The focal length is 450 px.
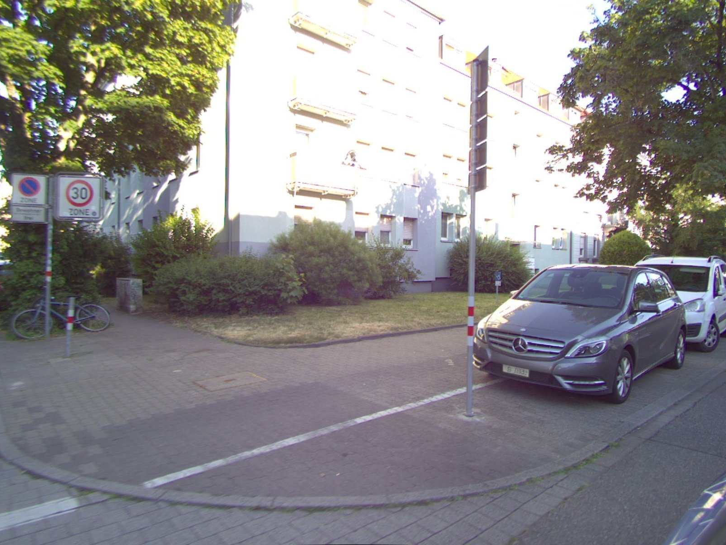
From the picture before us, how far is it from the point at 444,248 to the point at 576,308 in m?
16.4

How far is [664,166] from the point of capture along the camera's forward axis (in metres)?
12.1

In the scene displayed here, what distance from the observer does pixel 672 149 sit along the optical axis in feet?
34.9

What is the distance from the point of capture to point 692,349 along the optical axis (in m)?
8.51

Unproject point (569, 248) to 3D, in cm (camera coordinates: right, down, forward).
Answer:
(1402, -155, 3082)

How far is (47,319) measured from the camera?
9.38 meters

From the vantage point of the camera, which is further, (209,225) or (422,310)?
(209,225)

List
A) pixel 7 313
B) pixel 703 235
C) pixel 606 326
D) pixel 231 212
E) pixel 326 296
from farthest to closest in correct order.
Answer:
pixel 703 235, pixel 231 212, pixel 326 296, pixel 7 313, pixel 606 326

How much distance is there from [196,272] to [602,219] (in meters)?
32.6

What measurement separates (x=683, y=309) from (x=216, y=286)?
9.10 meters

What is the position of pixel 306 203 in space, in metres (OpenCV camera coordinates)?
(-2.04, -2.37, 16.08)

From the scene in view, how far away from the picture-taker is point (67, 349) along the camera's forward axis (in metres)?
7.12

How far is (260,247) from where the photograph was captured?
585 inches

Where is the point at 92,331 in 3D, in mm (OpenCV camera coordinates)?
(-5696, 1193, 9417)

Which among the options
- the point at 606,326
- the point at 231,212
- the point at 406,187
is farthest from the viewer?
the point at 406,187

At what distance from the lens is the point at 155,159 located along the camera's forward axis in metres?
10.8

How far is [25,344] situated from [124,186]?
19.1 m

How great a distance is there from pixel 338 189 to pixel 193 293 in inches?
281

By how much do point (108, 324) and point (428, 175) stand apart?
569 inches

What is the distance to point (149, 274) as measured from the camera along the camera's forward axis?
566 inches

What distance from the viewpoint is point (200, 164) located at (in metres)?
16.7

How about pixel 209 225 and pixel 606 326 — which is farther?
pixel 209 225
